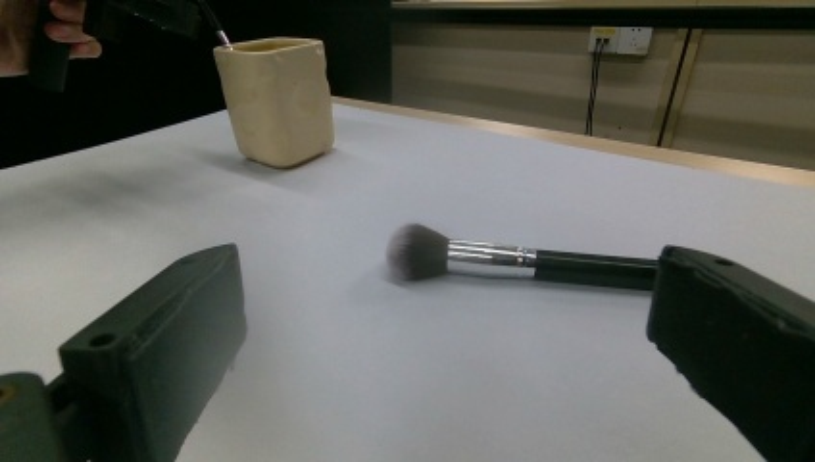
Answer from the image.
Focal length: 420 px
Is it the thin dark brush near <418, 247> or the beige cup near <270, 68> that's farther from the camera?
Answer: It's the beige cup.
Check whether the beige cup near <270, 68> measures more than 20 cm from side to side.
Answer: no
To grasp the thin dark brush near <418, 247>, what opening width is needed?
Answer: Somewhere near 1.3 in.
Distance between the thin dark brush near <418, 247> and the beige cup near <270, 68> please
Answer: That's roughly 8.8 in.
